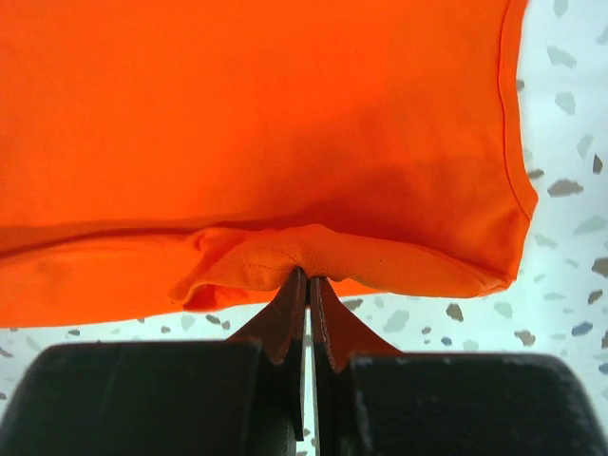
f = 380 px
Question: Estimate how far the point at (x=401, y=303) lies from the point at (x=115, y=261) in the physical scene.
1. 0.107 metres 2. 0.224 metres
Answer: 2

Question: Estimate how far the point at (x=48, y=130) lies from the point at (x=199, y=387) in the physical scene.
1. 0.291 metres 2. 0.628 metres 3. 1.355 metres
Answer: 1

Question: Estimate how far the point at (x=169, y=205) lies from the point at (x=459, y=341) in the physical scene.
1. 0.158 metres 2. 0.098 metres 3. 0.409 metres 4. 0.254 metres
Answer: 4

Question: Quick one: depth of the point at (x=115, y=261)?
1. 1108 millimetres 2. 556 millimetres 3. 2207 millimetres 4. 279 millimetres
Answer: 4

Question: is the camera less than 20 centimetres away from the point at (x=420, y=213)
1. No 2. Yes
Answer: 1

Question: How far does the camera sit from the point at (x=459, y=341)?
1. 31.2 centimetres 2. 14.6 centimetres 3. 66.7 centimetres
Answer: 1

